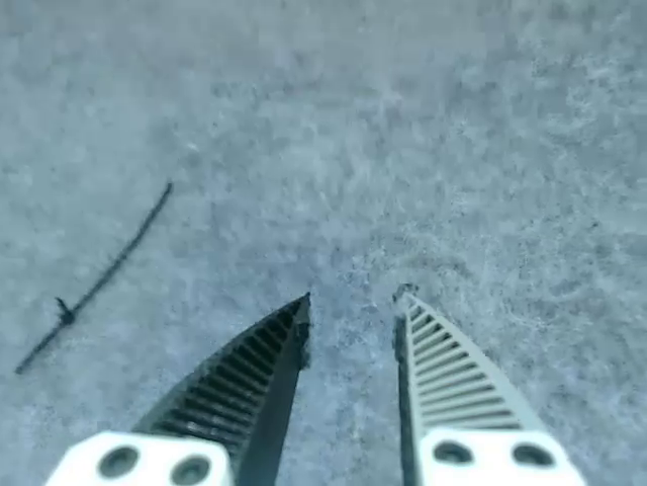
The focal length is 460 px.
depth of the point at <234, 382> - 4 inches
straight-line distance the point at <215, 432> to the point at <577, 416> - 4 inches
distance camera to the point at <203, 357> - 7 inches
